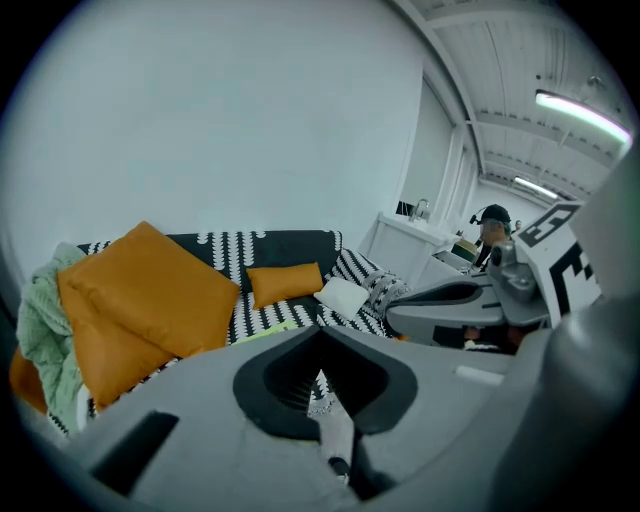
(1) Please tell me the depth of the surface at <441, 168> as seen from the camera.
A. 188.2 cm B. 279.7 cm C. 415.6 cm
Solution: A.
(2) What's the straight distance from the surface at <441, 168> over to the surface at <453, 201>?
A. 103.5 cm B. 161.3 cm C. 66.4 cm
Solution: A.
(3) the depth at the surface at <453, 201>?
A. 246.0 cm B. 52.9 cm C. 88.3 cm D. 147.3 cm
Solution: A.
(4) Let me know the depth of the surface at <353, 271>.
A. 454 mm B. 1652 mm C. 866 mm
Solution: C.
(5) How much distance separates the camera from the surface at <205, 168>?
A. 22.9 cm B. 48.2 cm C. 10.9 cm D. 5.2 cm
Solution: B.
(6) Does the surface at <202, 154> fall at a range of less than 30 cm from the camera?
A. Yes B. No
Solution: B.
